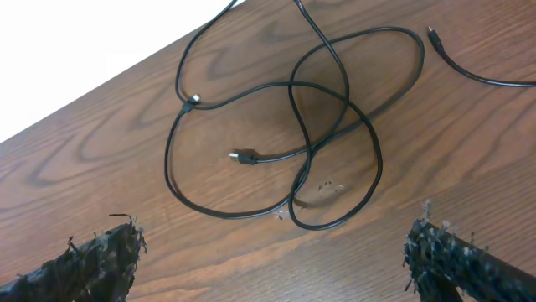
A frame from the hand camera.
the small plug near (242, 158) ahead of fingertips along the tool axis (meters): 0.22
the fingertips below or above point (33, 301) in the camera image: above
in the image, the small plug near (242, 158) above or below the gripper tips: above
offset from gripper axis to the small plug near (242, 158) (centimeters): left by 3 and down by 7
